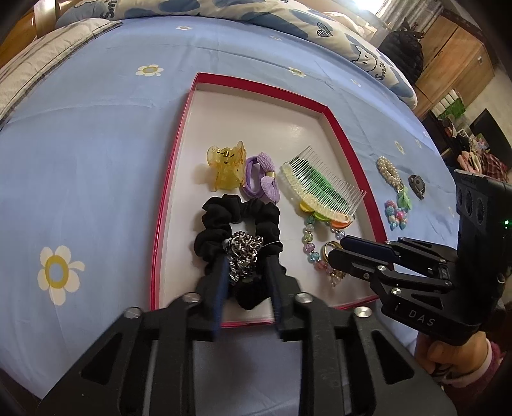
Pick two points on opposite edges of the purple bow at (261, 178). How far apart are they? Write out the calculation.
True span ≈ 2.7 cm
Edge pixels: (245, 182), (274, 176)
Span in the image = √((274 − 245)² + (182 − 176)²) = 30 px
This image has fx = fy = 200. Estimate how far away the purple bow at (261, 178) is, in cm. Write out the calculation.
Distance = focal length × true span ÷ span in the image = 200 × 2.7 ÷ 30 = 18.0 cm
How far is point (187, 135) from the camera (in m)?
0.19
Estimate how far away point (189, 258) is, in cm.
13.5
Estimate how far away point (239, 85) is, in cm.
24.2
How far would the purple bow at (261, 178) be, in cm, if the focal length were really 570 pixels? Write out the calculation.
Distance = focal length × true span ÷ span in the image = 570 × 2.7 ÷ 30 = 51.3 cm
